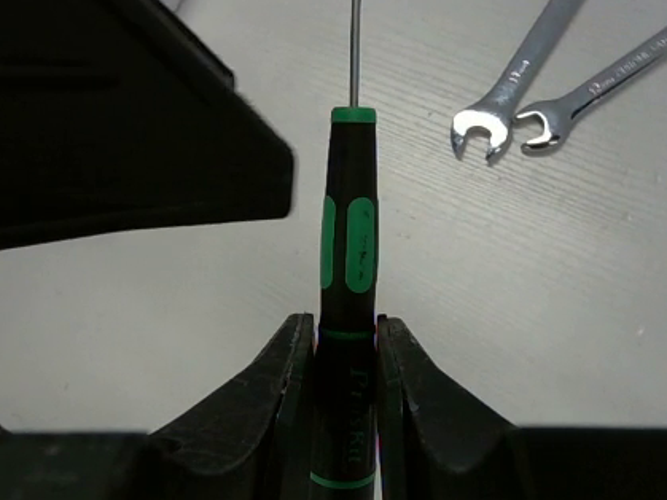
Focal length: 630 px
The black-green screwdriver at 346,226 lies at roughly thirteen centimetres from the camera.
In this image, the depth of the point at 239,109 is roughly ten centimetres.
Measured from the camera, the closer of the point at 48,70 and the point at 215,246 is the point at 48,70.
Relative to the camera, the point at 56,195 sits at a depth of nine centimetres.
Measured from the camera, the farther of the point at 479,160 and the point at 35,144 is the point at 479,160.
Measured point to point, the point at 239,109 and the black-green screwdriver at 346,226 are four centimetres apart.
